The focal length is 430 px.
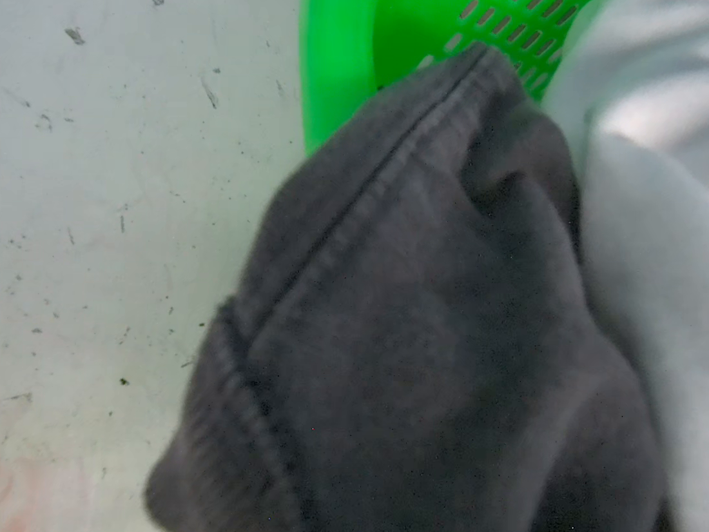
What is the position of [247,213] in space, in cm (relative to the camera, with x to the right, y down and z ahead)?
(-4.1, -1.9, 17.4)

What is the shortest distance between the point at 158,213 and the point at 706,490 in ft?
0.53

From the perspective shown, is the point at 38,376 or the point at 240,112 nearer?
the point at 38,376

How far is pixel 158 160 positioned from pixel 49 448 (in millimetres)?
93

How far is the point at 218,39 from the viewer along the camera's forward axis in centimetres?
17.8

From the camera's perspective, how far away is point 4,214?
13.9 cm

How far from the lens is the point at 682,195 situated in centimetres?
6.3

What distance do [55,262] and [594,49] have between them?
6.38 inches

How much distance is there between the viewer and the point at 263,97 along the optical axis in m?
0.18

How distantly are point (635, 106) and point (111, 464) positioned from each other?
0.551ft

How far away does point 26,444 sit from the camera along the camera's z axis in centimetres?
13.3

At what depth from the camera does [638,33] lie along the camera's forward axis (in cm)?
10.0

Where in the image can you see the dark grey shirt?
(423, 360)

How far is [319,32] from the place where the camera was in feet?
0.26

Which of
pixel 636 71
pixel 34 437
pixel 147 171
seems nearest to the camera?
pixel 636 71

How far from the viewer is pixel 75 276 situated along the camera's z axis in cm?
14.5

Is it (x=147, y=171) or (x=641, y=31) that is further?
(x=147, y=171)

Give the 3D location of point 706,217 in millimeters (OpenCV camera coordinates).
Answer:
(51, -7, 60)
